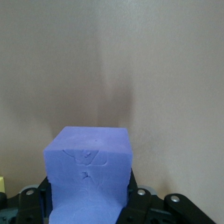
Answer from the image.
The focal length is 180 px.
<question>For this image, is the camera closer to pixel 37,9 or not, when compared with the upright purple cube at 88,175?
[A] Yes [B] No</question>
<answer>B</answer>
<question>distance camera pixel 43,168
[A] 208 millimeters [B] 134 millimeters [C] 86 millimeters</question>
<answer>A</answer>
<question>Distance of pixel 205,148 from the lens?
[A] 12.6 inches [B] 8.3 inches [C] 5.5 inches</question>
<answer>B</answer>
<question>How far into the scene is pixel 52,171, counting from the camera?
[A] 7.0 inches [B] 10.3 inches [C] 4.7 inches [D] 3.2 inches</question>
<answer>C</answer>
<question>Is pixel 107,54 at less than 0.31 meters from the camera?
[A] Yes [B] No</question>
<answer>A</answer>
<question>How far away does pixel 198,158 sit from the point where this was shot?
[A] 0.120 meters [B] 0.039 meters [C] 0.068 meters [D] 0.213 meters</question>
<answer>D</answer>
